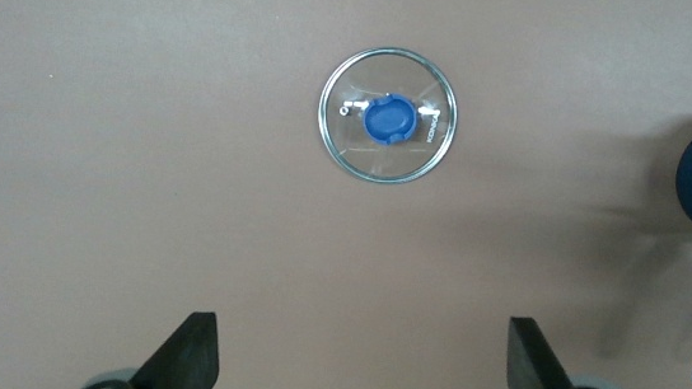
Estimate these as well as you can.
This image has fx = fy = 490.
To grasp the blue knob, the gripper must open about 6 cm.
